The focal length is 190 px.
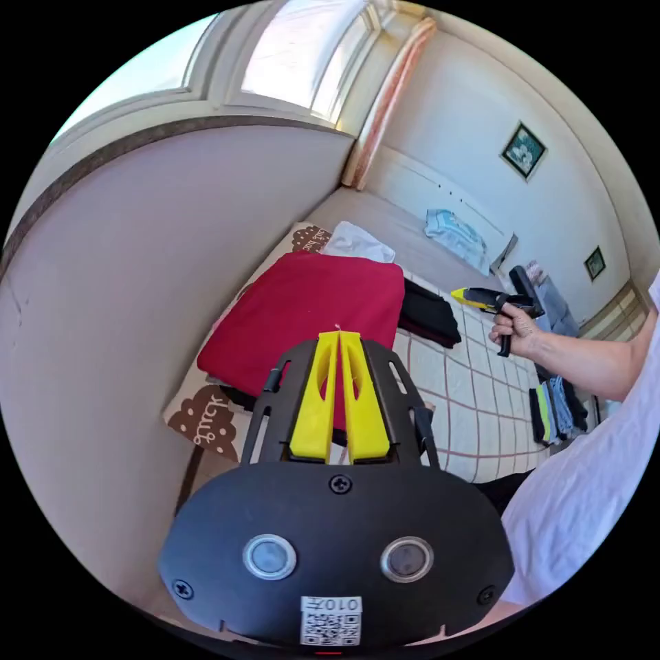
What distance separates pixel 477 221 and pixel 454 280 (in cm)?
137.7

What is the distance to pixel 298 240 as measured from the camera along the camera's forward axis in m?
0.91

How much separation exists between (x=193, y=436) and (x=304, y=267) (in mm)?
525

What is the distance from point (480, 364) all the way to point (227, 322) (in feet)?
3.71

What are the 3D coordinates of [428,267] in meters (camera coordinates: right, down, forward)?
(0.684, -0.483, 1.217)

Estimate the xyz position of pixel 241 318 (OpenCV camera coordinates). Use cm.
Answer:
(-15.7, -3.0, 31.2)

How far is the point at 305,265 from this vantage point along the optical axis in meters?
0.40

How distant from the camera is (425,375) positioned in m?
0.69

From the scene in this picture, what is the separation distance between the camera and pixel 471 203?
1588mm

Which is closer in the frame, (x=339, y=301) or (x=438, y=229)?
(x=339, y=301)

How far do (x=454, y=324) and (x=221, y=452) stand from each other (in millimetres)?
1044

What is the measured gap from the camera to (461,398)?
0.69 m

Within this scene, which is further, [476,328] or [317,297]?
[476,328]

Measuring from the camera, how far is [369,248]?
2.574 feet

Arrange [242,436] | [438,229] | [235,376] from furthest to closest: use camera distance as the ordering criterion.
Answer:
[438,229], [242,436], [235,376]

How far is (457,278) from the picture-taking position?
4.280 feet

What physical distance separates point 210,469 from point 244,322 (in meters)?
0.99

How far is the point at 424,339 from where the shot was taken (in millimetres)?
784

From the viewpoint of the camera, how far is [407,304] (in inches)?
31.56

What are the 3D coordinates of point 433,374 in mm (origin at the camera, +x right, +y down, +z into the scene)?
(408, 155, 706)

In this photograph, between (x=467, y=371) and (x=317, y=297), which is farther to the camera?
(x=467, y=371)

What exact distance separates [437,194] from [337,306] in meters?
2.37

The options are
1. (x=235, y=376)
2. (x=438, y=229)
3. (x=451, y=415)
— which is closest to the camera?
(x=235, y=376)
